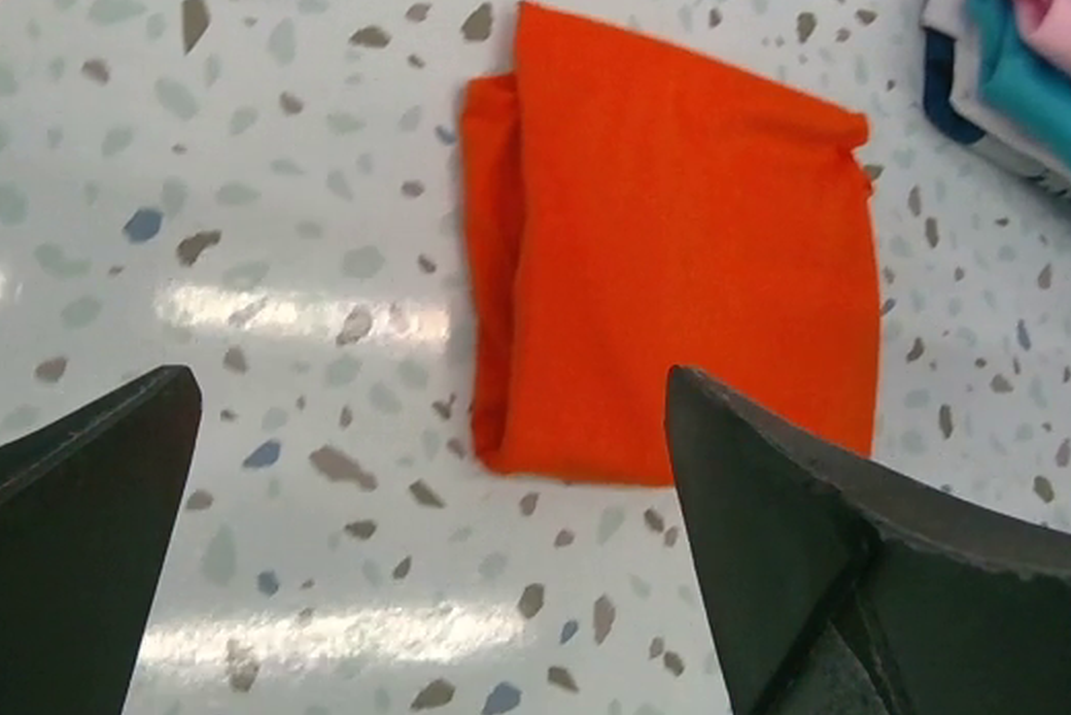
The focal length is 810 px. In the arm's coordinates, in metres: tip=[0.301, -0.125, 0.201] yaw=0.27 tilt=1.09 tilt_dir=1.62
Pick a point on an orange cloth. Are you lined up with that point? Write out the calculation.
Orange cloth: pixel (668, 215)
Where the gripper would land, going straight down: (258, 402)
Error right in the image ≈ 0.187 m
Error up in the image ≈ 0.091 m
Image right, in the arm's axes = (cos(yaw), sin(yaw)) = (cos(0.27), sin(0.27)) = (0.964, 0.267)
Image up, in the arm's axes = (-sin(yaw), cos(yaw)) = (-0.267, 0.964)
Move = error right · image right + error up · image up = 0.187 · (0.964, 0.267) + 0.091 · (-0.267, 0.964) = (0.156, 0.138) m
New position = tip + move = (0.301, -0.125) + (0.156, 0.138) = (0.457, 0.013) m
Length of the move = √(0.156² + 0.138²) = 0.208 m
Lined up (within 0.02 m)? 0.208 ≥ 0.02, so no
